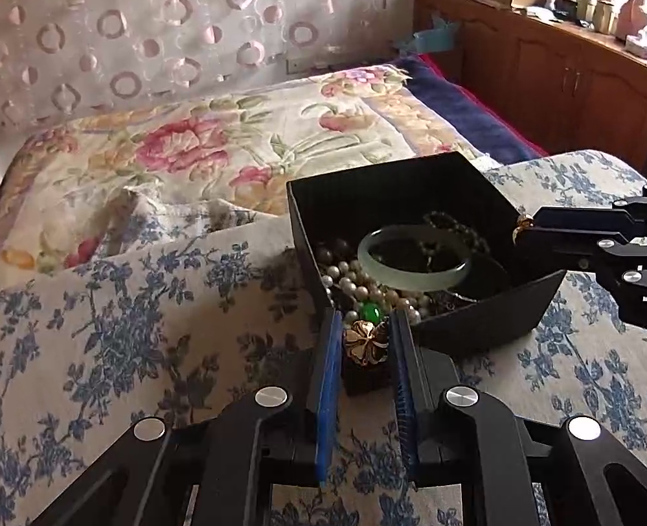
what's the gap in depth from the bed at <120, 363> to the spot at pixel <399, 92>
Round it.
38 inches
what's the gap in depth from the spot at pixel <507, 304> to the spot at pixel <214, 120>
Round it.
36 inches
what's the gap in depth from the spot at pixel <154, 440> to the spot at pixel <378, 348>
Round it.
2 inches
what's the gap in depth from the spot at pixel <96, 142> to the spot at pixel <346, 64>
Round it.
36 inches
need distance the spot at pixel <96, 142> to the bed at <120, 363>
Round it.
42 inches
